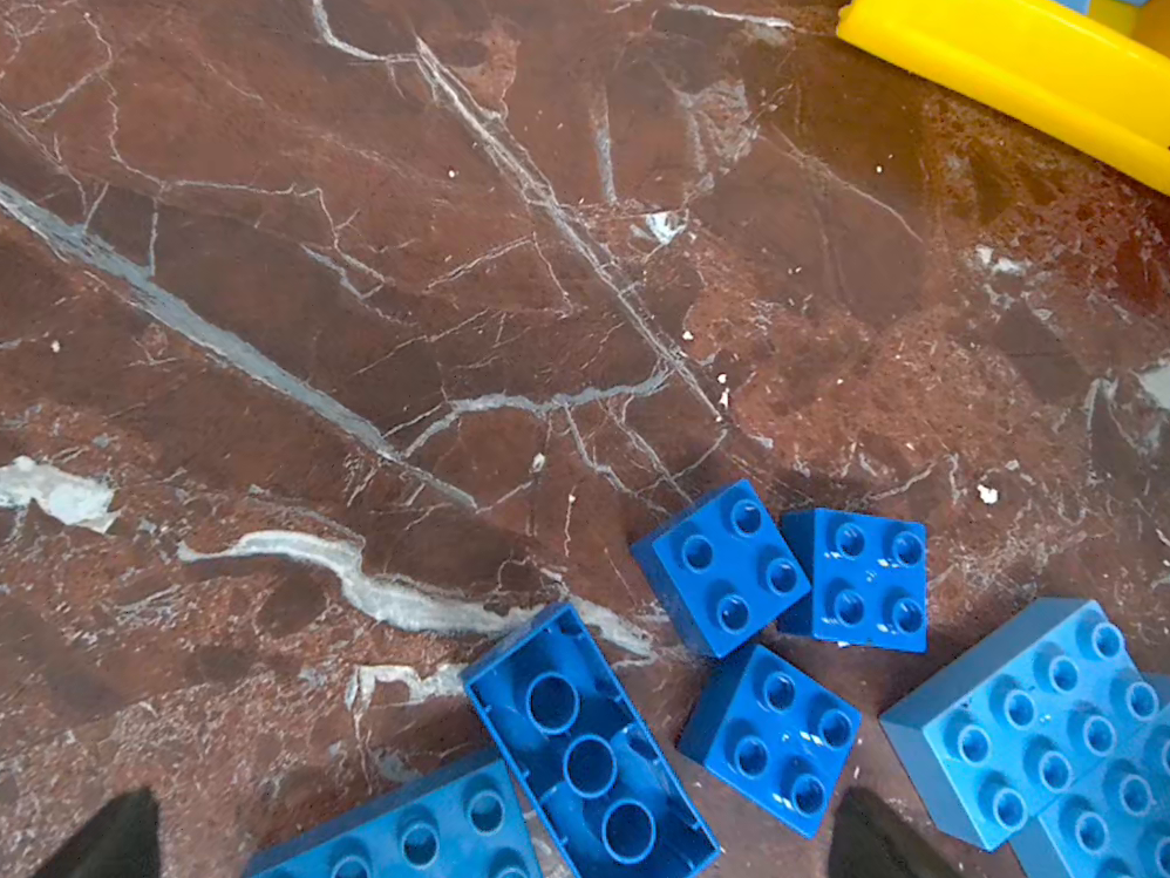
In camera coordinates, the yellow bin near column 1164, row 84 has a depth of 22.5 cm.
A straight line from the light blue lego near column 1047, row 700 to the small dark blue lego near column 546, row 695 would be 13.5 cm long.
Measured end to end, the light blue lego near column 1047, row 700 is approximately 6.7 cm.
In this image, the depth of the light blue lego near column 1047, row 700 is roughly 20.9 cm.
